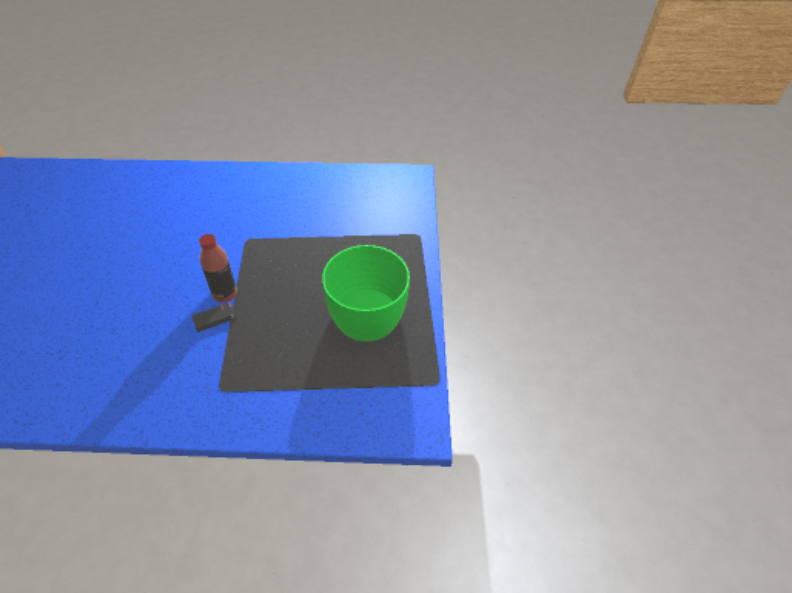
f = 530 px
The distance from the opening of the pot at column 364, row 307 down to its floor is 113 millimeters.
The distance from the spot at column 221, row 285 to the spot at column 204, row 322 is 78 millimeters.
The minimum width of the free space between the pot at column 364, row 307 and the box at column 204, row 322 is 188 millimeters.
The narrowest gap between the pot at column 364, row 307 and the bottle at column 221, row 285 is 197 millimeters.
